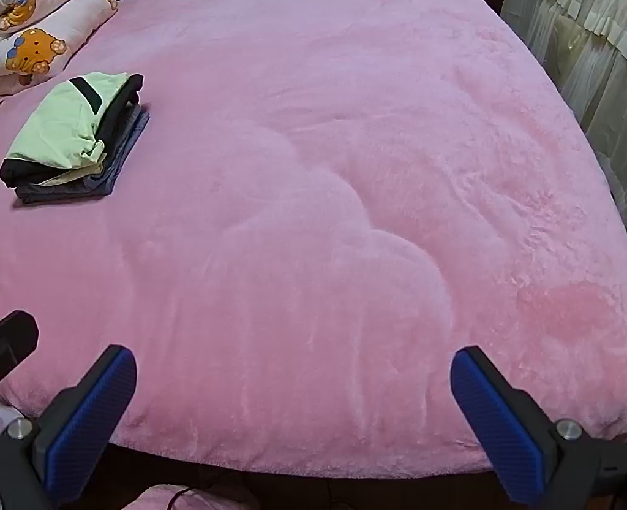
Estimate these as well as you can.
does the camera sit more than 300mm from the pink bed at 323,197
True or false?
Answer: true
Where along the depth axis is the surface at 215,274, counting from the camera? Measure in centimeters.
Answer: About 50.9cm.
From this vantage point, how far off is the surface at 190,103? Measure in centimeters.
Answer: Roughly 74.8cm.
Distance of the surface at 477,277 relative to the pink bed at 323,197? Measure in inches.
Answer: Somewhere around 10.0in.
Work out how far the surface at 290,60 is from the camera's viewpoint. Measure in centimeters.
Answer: The camera is 79.9cm from the surface at 290,60.
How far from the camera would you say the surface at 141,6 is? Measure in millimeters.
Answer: That's 1289mm.
